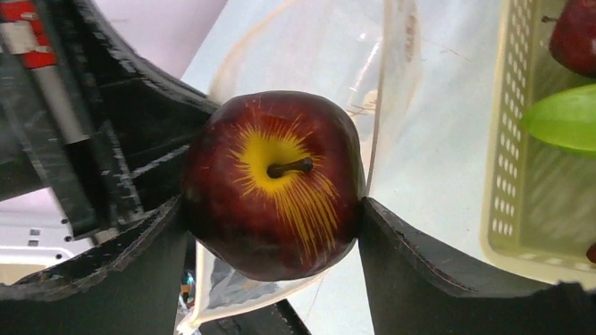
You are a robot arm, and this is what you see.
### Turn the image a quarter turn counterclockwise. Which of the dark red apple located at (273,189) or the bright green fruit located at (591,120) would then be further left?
the bright green fruit

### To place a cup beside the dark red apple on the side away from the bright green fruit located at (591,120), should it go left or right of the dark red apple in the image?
left

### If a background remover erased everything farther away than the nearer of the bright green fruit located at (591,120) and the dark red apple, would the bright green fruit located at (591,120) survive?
no

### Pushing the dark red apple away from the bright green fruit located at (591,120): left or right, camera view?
left

